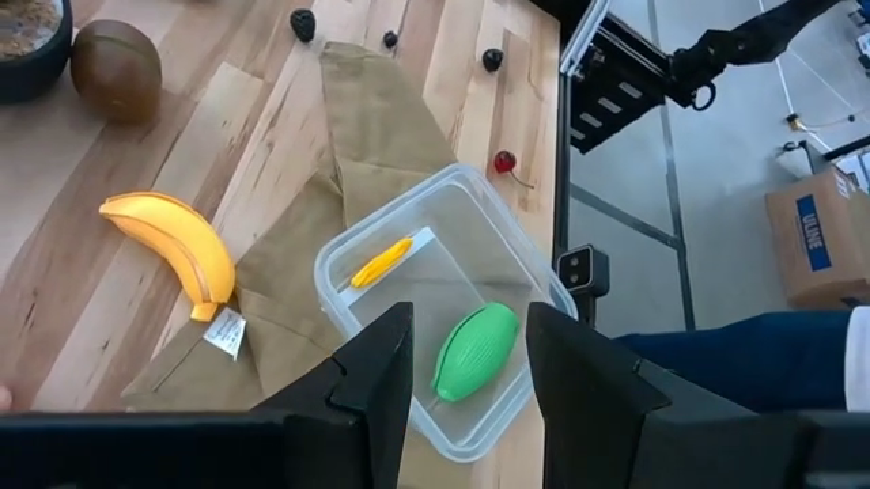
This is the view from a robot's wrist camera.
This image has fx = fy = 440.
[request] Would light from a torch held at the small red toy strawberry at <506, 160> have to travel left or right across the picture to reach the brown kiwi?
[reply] left
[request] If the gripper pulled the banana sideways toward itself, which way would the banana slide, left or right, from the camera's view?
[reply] right
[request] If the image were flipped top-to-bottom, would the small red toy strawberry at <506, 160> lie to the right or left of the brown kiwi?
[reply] right
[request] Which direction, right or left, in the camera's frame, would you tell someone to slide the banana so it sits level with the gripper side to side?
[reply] right
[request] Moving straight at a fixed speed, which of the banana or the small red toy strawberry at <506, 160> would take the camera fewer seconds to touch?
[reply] the banana
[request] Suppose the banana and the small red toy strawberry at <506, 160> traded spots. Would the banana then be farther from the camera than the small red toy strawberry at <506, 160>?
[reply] yes
